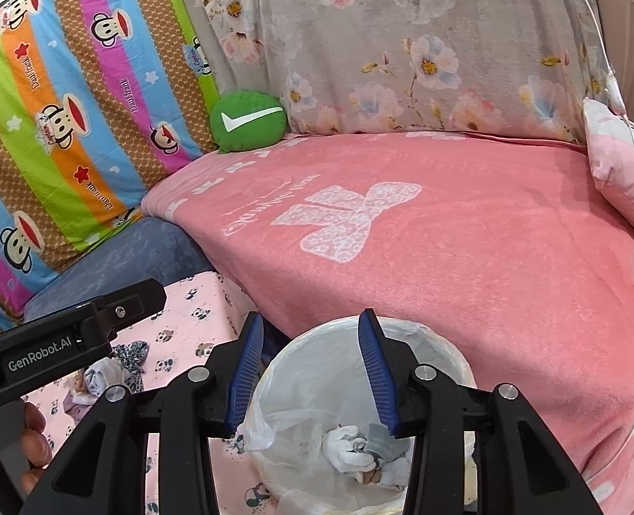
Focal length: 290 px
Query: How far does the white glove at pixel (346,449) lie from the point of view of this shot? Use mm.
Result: That's 376 mm.
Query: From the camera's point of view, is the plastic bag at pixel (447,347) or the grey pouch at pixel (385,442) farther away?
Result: It would be the grey pouch.
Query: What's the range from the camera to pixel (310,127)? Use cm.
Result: That's 111 cm.
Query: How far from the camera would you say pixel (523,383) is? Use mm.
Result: 228 mm.
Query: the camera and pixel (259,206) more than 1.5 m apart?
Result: no
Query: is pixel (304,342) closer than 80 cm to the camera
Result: yes
